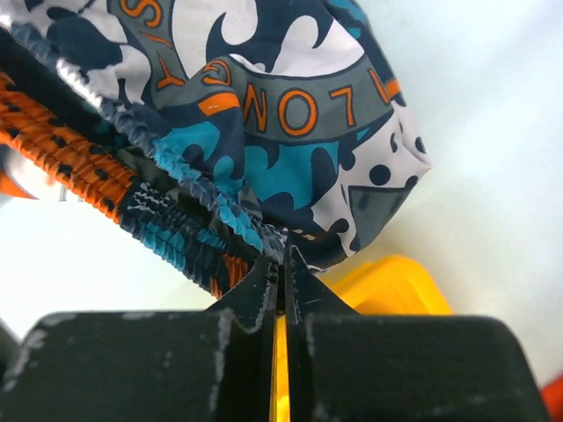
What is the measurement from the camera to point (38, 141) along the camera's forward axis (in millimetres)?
119

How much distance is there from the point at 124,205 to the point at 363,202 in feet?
0.40

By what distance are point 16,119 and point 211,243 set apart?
8.1 centimetres

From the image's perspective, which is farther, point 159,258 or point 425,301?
point 159,258

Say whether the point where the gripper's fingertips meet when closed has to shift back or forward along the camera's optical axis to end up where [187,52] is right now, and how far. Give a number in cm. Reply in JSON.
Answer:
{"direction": "forward", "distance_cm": 3.4}

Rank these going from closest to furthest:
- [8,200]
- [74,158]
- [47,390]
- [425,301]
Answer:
[47,390] < [74,158] < [425,301] < [8,200]

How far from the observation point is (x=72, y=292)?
24.7cm

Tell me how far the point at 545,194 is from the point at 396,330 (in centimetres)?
29.3

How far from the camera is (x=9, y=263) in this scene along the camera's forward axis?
0.24 meters

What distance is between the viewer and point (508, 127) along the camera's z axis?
0.25 metres

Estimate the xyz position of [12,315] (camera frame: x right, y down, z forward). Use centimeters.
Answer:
(-19.8, 7.4, 24.7)

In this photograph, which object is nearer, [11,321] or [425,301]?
[425,301]

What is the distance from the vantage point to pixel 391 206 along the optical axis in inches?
7.73

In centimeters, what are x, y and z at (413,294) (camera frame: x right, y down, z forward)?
(7.6, 4.9, 20.4)

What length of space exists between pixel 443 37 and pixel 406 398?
0.911ft

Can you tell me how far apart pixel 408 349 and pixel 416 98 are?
24.9 centimetres

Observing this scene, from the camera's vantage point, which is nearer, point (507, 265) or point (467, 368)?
point (467, 368)

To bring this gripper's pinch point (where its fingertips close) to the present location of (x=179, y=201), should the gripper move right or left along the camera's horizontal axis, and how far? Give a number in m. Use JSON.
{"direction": "left", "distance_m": 0.043}

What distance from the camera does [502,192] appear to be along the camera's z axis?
0.26m

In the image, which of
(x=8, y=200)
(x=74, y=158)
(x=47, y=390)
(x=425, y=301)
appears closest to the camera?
(x=47, y=390)

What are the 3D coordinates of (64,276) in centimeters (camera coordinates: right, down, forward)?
(-16.0, 4.6, 24.6)

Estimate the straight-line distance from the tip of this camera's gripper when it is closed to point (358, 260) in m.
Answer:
0.12

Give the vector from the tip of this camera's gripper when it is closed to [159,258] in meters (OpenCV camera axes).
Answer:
(-0.090, 0.016, 0.098)

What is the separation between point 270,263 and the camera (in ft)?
0.39

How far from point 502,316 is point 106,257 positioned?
302mm

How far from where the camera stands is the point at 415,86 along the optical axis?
0.25 metres

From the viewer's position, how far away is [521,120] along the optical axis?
253mm
